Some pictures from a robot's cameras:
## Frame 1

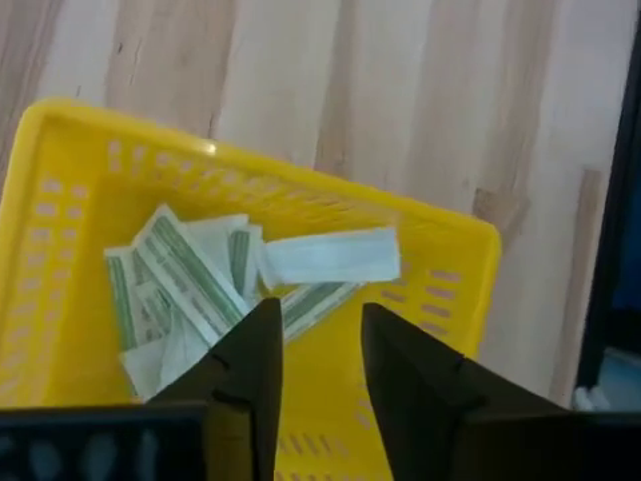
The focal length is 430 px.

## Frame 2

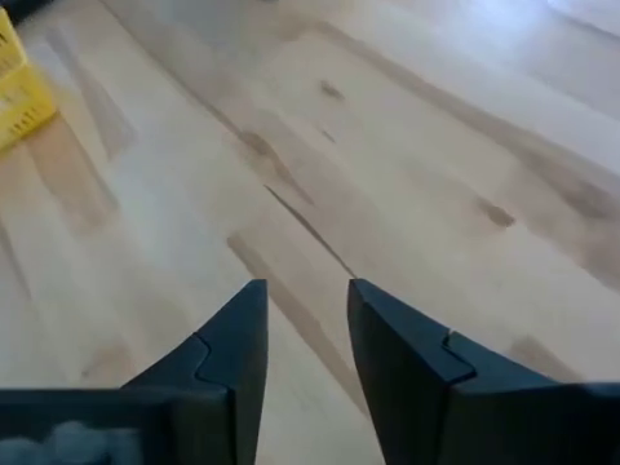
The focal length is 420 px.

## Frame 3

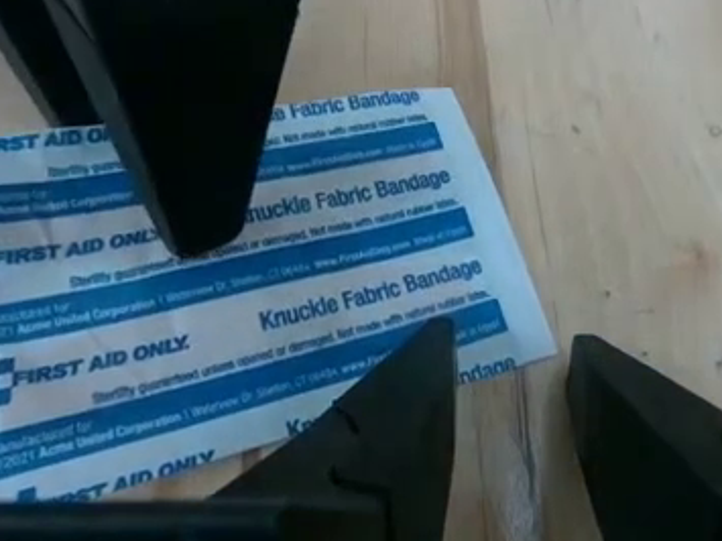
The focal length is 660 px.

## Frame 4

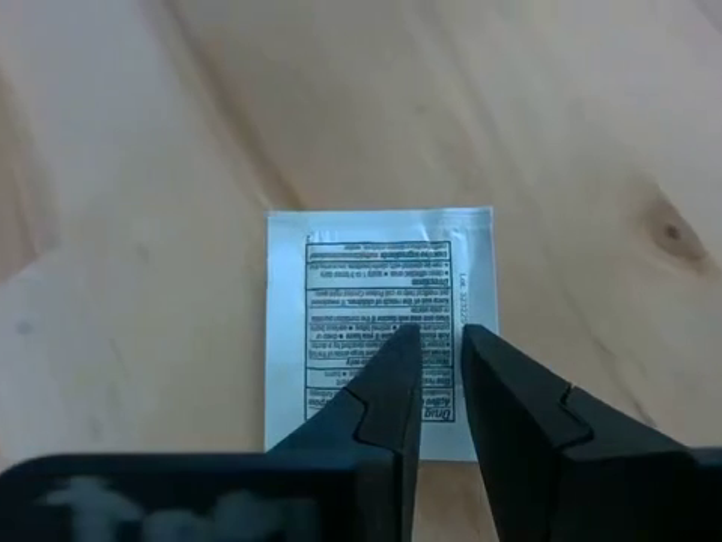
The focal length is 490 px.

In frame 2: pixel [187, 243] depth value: 27.6 centimetres
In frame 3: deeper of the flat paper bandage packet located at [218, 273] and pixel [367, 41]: Pixel [367, 41]
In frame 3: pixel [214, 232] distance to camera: 10.5 centimetres
